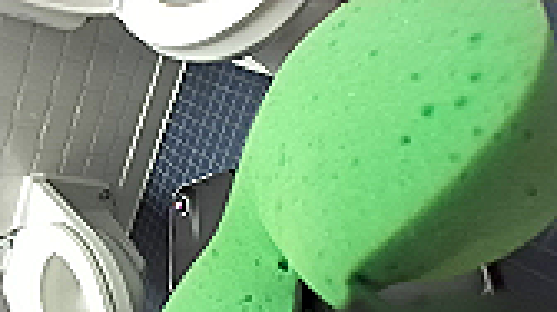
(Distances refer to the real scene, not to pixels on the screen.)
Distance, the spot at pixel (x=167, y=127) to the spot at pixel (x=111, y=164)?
26.1 centimetres

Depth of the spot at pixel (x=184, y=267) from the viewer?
70.3 centimetres

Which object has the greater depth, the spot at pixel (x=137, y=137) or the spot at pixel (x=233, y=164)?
The spot at pixel (x=137, y=137)

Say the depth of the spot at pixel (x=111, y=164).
114.5 centimetres

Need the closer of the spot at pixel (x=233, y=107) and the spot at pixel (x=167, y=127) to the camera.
The spot at pixel (x=233, y=107)

